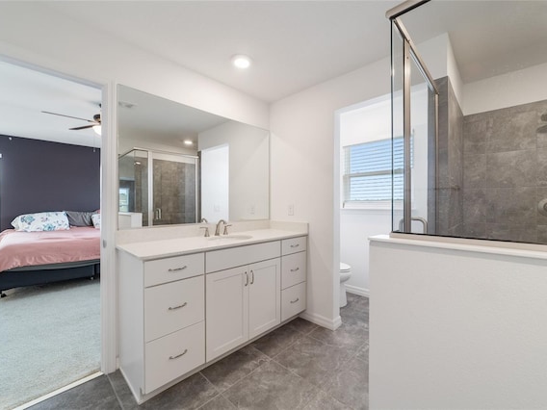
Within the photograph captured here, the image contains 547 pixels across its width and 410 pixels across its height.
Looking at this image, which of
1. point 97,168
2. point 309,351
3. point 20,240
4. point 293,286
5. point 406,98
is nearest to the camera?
point 406,98

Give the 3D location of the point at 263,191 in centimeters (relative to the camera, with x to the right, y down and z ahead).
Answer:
(-11, -17, 283)

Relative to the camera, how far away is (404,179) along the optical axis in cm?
132

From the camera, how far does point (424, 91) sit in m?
1.48

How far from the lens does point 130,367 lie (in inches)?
62.1

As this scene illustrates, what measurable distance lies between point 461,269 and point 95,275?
4605mm

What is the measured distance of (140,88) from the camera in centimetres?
190

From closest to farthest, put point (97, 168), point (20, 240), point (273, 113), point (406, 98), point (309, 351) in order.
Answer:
point (406, 98) → point (309, 351) → point (273, 113) → point (20, 240) → point (97, 168)

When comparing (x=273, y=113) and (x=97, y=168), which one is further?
(x=97, y=168)

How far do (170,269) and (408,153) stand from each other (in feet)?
5.17

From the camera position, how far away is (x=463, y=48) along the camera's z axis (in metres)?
1.67

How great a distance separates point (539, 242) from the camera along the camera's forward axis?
0.82 metres

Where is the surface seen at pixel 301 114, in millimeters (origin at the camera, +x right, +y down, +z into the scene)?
(312, -970, 2520)

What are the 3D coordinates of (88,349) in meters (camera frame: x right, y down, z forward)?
(-1.47, 1.16, 1.98)

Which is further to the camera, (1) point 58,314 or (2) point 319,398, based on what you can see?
(1) point 58,314

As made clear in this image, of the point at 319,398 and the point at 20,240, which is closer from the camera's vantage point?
the point at 319,398

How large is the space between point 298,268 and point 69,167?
575cm

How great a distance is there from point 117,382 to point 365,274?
8.49 feet

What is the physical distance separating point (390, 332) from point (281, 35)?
77.8 inches

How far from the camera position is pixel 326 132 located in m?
2.31

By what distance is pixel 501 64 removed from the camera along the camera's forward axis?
1.71 metres

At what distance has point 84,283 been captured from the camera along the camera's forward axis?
366cm

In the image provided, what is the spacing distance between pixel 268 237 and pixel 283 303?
638 mm
